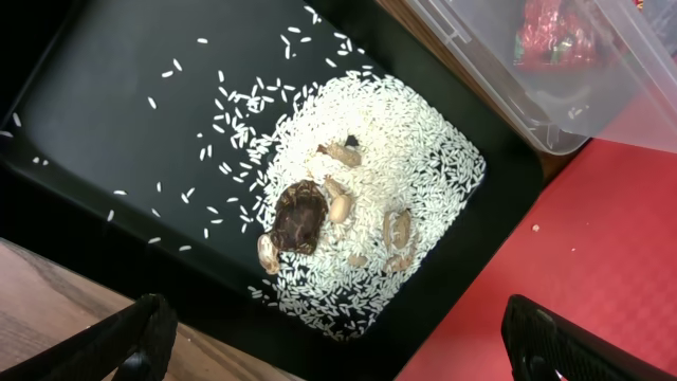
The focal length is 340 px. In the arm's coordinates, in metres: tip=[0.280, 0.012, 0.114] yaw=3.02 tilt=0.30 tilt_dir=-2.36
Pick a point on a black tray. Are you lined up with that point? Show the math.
Black tray: at (57, 201)
Where the gripper would land: (304, 215)
Offset right in the picture ≈ -0.132 m
Offset up in the picture ≈ 0.007 m
Picture right, in the arm's axes = (cos(yaw), sin(yaw)) = (cos(3.02), sin(3.02)) = (-0.993, 0.121)
Picture up, in the arm's axes = (-sin(yaw), cos(yaw)) = (-0.121, -0.993)
Move = offset right × picture right + offset up × picture up = -0.132 × (-0.993, 0.121) + 0.007 × (-0.121, -0.993) = (0.130, -0.023) m
Target = tip + move = (0.280, 0.012) + (0.130, -0.023) = (0.410, -0.011) m
Distance to move = √(0.130² + (-0.023)²) = 0.132 m
Lined up (within 0.02 m)? 0.132 ≥ 0.02, so no
